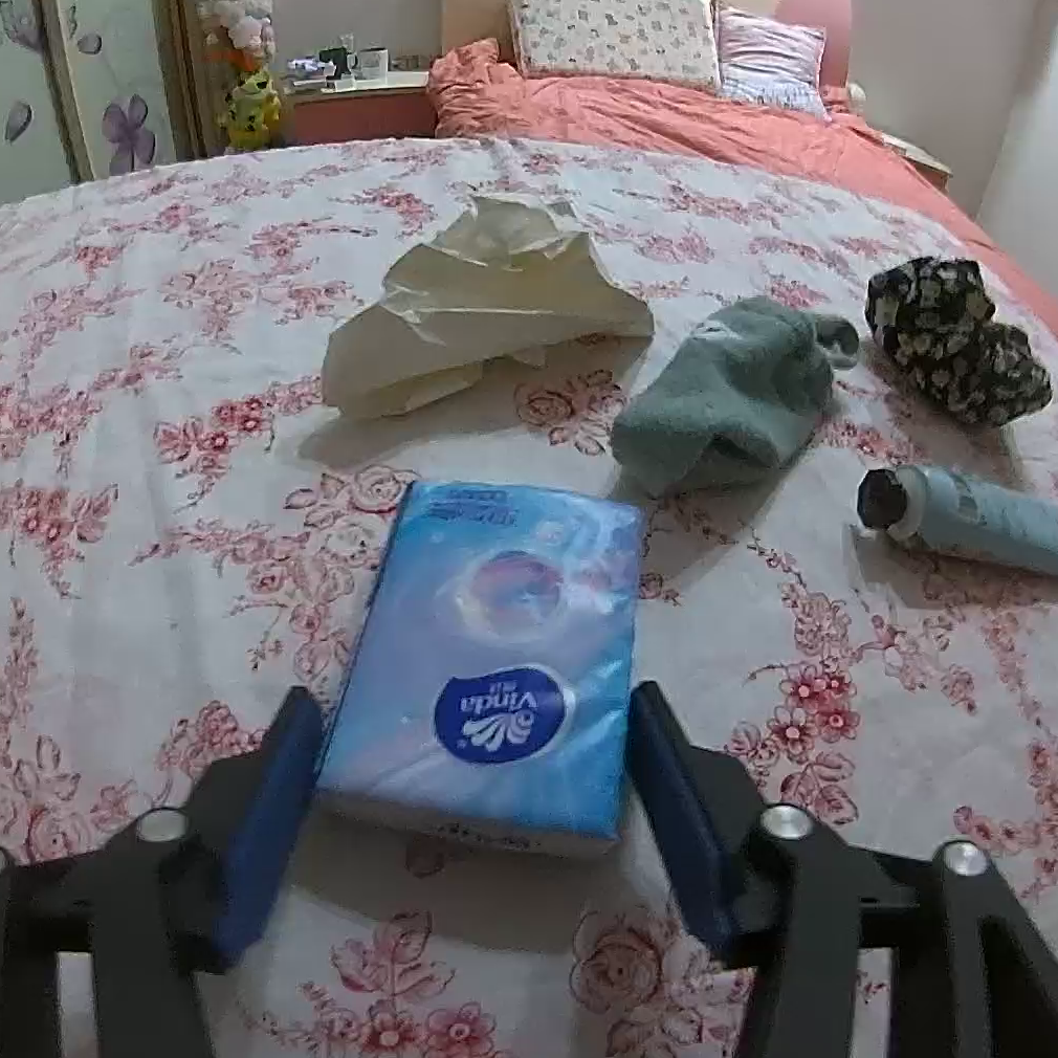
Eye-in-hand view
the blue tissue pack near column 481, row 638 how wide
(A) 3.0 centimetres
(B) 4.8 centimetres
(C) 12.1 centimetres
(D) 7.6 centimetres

B

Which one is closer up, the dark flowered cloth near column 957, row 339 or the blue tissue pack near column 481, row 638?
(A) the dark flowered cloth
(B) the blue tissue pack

B

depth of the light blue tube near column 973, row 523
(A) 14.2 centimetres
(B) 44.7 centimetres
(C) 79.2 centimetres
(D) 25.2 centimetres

A

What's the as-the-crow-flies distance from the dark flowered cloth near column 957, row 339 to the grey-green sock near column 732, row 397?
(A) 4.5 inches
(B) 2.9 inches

A

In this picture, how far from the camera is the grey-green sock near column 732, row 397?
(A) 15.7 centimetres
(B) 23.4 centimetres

A

